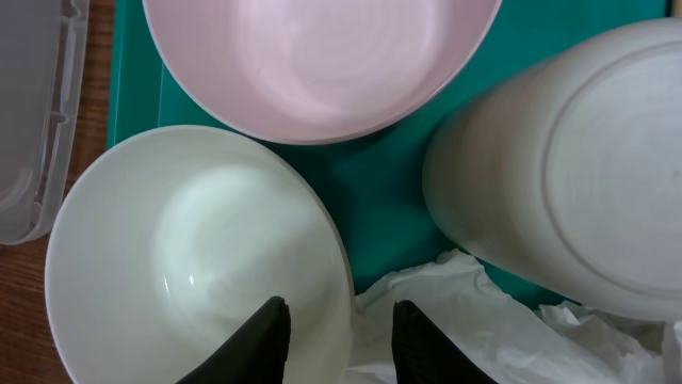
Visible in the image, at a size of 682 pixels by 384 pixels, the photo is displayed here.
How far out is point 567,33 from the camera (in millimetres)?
139

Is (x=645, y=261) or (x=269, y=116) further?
(x=269, y=116)

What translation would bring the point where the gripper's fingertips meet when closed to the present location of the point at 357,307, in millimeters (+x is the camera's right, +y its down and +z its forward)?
(8, 16, 54)

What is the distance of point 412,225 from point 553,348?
67 millimetres

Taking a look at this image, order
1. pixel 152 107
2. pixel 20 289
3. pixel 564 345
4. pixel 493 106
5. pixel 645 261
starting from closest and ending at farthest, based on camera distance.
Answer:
pixel 645 261, pixel 493 106, pixel 564 345, pixel 152 107, pixel 20 289

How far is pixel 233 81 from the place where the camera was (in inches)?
5.42

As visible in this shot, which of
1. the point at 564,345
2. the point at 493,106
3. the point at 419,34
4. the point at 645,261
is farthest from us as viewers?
the point at 419,34

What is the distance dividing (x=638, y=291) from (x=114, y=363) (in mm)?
172

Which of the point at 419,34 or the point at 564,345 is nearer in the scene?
the point at 564,345

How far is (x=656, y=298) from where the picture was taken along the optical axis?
0.204 ft

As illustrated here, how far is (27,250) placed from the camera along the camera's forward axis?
19.2 cm

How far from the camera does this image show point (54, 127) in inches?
6.92

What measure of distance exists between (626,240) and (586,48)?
0.036 metres

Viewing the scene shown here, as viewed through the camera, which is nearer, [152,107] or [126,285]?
[126,285]

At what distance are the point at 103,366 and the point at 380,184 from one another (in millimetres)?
135

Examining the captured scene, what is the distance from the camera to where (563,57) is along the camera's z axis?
0.068 meters

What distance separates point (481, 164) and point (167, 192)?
0.124 meters

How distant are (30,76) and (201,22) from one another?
0.337ft

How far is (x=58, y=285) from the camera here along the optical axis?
0.432ft

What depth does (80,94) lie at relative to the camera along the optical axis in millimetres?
177

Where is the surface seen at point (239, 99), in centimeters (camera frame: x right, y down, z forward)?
(-3.9, -3.6, 13.2)

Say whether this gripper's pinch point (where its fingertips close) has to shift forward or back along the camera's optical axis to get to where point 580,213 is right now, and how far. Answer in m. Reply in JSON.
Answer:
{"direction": "back", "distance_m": 0.032}

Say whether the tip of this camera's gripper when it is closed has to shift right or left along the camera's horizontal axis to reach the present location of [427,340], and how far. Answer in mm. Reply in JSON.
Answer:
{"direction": "right", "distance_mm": 18}

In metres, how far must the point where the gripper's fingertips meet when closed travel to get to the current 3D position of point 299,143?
0.053

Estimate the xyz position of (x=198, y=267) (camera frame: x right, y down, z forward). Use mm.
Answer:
(-66, 34, 158)

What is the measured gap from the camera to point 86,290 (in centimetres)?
13.9

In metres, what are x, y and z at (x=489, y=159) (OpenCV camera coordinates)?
(0.032, -0.007, 0.076)
